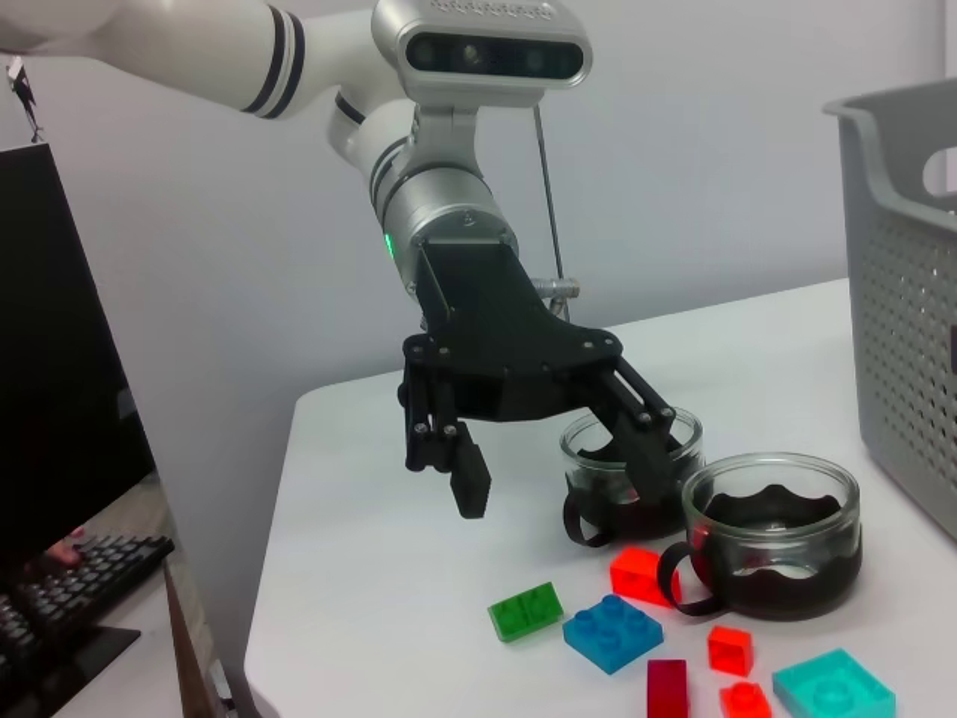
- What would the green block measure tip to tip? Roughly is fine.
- About 3 centimetres.
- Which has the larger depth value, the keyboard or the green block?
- The keyboard.
